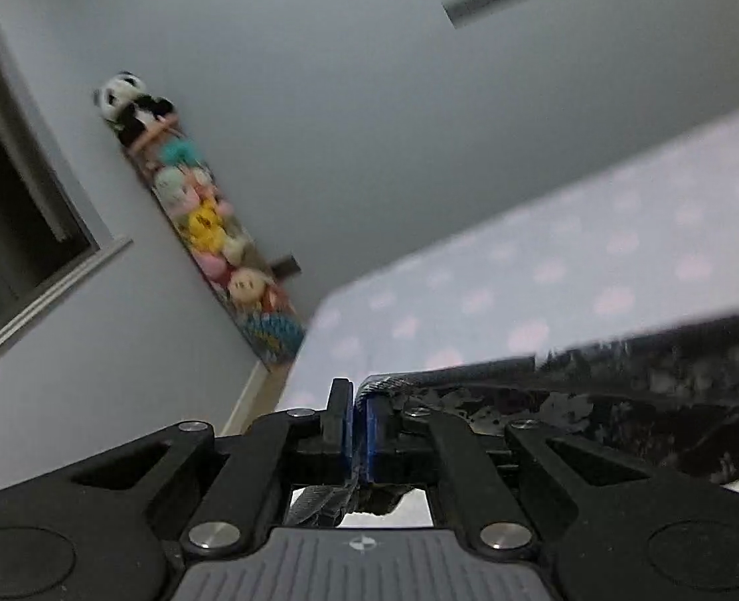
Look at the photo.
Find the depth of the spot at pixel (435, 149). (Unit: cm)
about 182.9 cm
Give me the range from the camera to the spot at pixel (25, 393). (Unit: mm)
about 1154 mm
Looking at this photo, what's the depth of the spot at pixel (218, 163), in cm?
about 199.9 cm
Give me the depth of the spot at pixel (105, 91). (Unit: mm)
about 1750 mm
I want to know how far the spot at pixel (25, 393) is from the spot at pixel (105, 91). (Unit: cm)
about 132.6 cm
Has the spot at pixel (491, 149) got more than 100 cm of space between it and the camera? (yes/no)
yes
